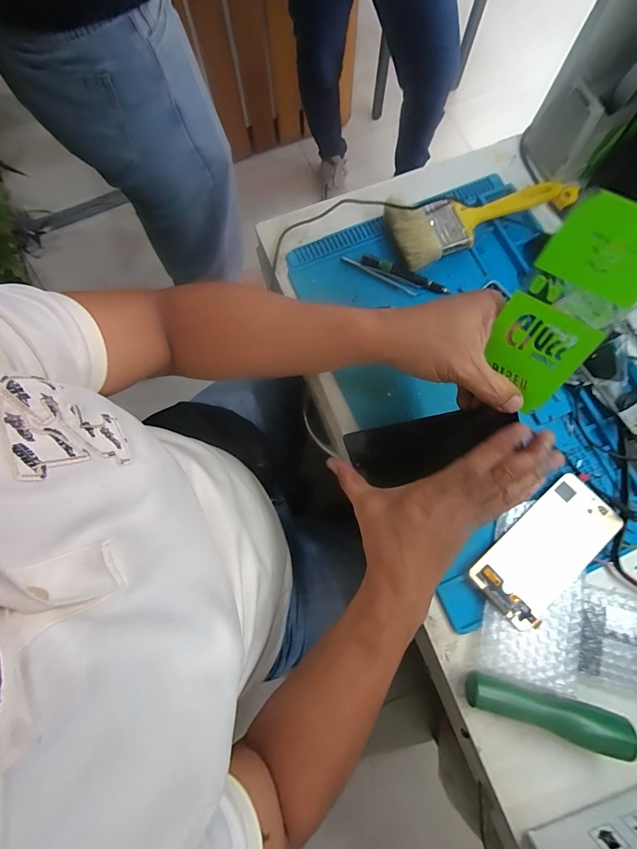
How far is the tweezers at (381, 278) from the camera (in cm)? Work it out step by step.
Edge pixels: (341, 256), (418, 294)
Physical size across the line of sight: about 10.6 cm
Apparent size = sqrt((418 - 341)^2 + (294 - 256)^2) = 86 px
Focal length: about 370 px
Depth = focal length * physical size / apparent size = 370 * 10.6 / 86 = 45.6 cm
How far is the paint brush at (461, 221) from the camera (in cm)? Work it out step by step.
Edge pixels: (386, 226), (577, 198)
Physical size across the line of sight: about 24.0 cm
Apparent size = sqrt((577 - 386)^2 + (226 - 198)^2) = 193 px
Depth = focal length * physical size / apparent size = 370 * 24.0 / 193 = 46.0 cm
